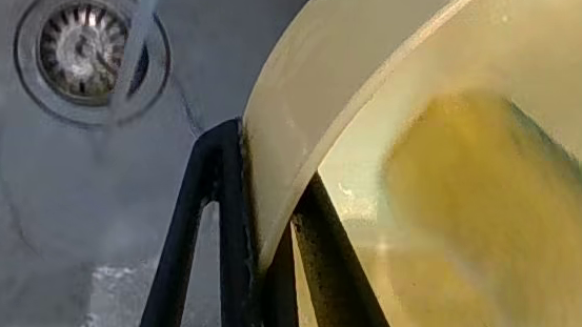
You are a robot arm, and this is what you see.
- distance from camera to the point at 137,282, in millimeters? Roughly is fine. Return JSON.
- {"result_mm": 447}
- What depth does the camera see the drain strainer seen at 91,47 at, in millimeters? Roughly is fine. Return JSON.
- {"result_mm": 480}
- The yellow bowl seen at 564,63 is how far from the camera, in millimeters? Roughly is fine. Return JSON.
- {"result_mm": 173}
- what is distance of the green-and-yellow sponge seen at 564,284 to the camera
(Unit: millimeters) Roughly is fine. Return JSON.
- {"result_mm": 155}
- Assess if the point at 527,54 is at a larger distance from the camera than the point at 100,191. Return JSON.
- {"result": false}
